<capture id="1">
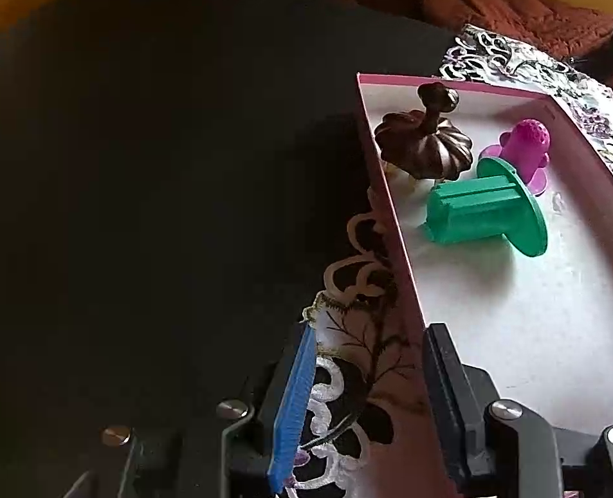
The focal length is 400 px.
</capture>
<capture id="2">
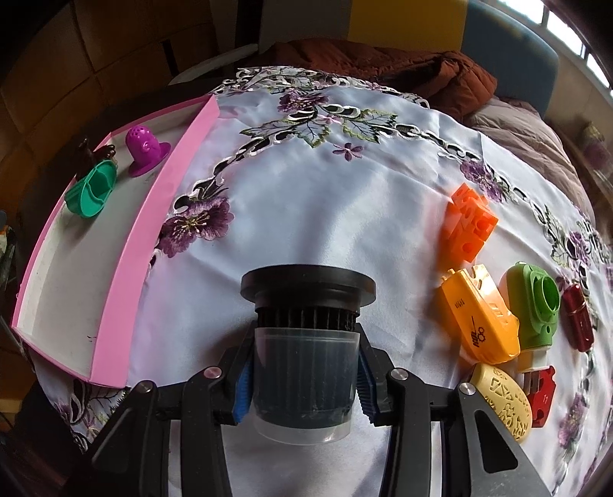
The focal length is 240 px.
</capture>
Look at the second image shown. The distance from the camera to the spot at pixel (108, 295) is 92 millimetres.
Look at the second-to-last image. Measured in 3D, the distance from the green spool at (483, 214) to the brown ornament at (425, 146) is 53 millimetres.
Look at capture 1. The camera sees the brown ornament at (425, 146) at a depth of 220 millimetres.
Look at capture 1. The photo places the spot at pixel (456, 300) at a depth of 198 millimetres.
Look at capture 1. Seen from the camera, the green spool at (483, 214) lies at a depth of 201 millimetres.
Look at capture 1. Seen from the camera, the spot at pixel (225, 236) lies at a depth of 220 millimetres.
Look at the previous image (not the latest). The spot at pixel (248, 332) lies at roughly 188 millimetres from the camera.
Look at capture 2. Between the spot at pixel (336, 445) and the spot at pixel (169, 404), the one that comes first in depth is the spot at pixel (169, 404).
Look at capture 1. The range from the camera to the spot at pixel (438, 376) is 91 millimetres.
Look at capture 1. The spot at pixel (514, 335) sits 185 millimetres from the camera.
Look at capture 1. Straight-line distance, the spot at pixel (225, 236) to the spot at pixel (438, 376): 155 millimetres.
